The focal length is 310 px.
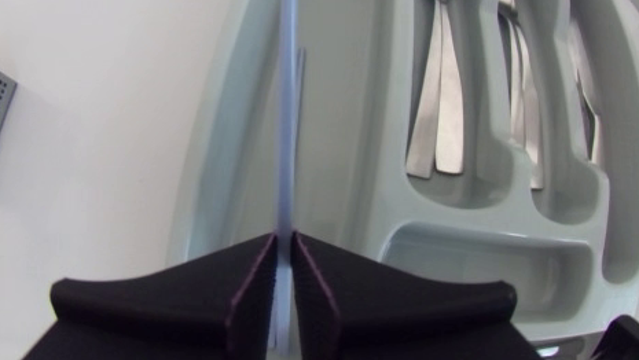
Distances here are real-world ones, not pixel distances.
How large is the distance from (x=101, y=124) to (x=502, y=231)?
0.255 meters

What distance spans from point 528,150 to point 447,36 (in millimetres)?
91

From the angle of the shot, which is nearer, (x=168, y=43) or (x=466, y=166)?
(x=466, y=166)

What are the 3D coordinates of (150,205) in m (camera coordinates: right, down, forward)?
(-0.103, 0.017, 0.172)

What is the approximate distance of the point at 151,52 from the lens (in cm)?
19.4

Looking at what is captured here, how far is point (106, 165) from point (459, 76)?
24.2cm

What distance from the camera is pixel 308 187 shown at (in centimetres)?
17.1

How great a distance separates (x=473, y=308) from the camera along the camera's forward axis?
41 mm

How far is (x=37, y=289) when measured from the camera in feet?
0.530

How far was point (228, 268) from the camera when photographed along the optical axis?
0.208 ft

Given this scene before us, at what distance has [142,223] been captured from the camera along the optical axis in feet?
0.558

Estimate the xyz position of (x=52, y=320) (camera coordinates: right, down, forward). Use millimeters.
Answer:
(-200, 116, 157)

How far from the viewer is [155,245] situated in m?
0.167

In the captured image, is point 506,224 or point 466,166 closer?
point 506,224

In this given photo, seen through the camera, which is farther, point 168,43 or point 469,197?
point 168,43

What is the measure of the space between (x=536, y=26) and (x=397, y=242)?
0.192m

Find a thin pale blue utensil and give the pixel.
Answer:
(289,91)

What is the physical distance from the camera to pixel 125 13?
8.09 inches
